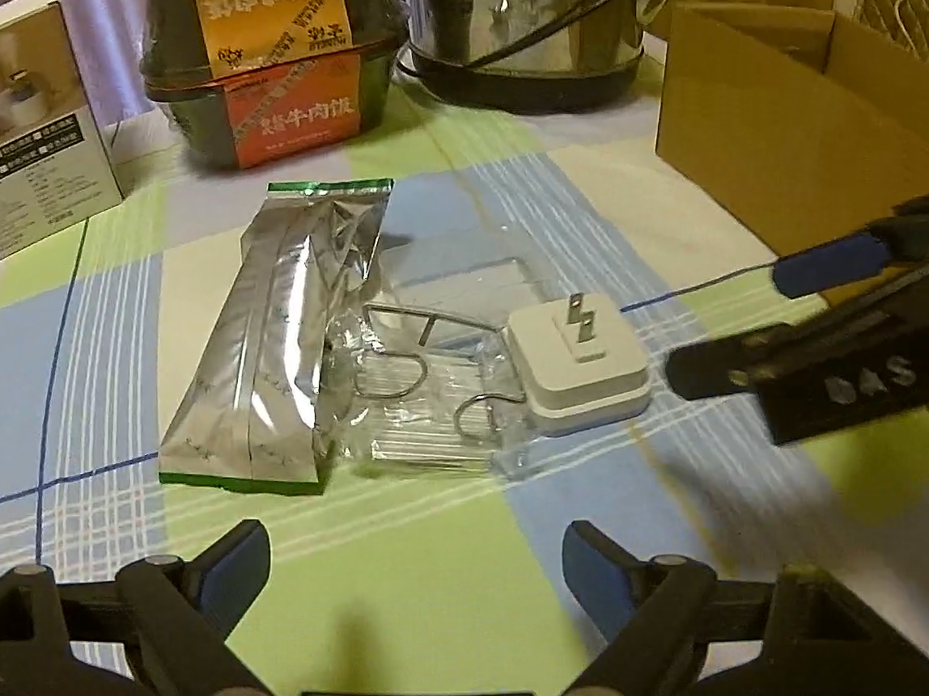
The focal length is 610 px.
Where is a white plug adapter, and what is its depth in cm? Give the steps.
Location: (580, 366)
Opposite edges: (563, 299), (597, 424)
Apparent size = √((597 − 563)² + (424 − 299)²) = 130 px
Real size ≈ 6.1 cm
Distance = focal length × real size ÷ apparent size = 610 × 6.1 ÷ 130 = 28.6 cm
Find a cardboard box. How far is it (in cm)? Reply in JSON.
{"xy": [835, 103], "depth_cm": 24.4}
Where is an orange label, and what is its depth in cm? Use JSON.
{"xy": [276, 53], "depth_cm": 36.4}
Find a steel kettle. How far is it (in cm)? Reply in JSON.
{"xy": [536, 14], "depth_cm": 41.4}
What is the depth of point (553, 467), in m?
0.260
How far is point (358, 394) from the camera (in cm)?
26.3
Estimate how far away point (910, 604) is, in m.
0.190
